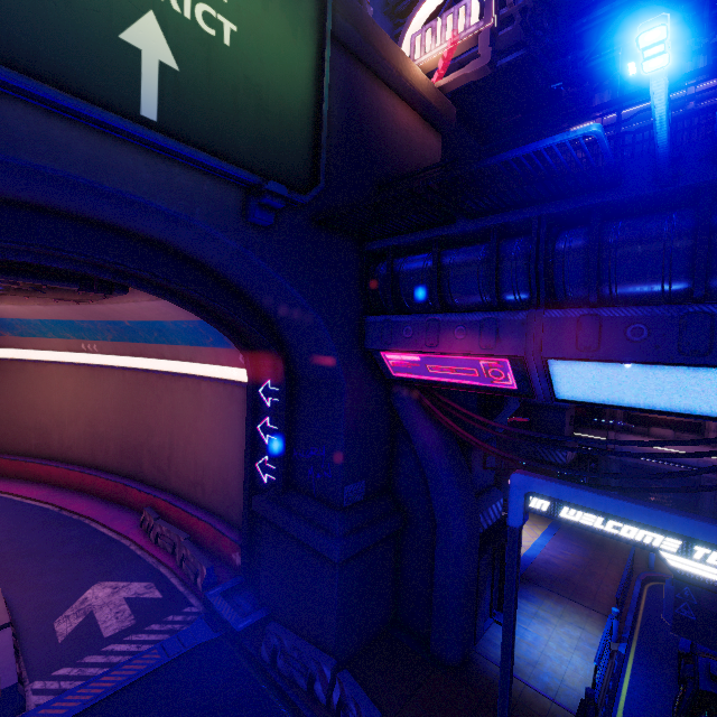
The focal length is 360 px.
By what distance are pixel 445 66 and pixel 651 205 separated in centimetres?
1260

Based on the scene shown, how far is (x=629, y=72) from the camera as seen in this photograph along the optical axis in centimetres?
1203

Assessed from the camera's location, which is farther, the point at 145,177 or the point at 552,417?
the point at 552,417

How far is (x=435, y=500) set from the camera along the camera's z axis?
10969 millimetres

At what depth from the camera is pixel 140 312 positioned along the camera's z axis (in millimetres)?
15891

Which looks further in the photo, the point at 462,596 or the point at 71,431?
the point at 71,431

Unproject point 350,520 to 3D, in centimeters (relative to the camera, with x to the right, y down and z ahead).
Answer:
(-25, 484, 1073)

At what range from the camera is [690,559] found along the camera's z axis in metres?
4.95

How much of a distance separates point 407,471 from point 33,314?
2251cm

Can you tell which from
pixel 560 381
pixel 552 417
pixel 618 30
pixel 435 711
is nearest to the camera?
pixel 560 381

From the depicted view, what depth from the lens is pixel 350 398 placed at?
35.4 ft

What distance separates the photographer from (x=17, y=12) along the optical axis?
477 centimetres

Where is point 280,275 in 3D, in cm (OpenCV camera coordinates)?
(-190, -204, 876)

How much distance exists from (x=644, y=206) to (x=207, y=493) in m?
18.9

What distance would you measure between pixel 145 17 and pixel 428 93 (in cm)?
937

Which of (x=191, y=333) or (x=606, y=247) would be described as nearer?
(x=606, y=247)

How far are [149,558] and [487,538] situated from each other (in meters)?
14.2

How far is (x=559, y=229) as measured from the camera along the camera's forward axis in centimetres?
782

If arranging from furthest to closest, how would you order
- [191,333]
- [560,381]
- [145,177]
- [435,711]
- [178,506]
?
[178,506] → [191,333] → [435,711] → [560,381] → [145,177]

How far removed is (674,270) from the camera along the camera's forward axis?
6.27 m

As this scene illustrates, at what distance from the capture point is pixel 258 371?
45.0 feet

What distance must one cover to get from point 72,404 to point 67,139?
22447 mm

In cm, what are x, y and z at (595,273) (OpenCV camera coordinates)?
(455, -162, 688)
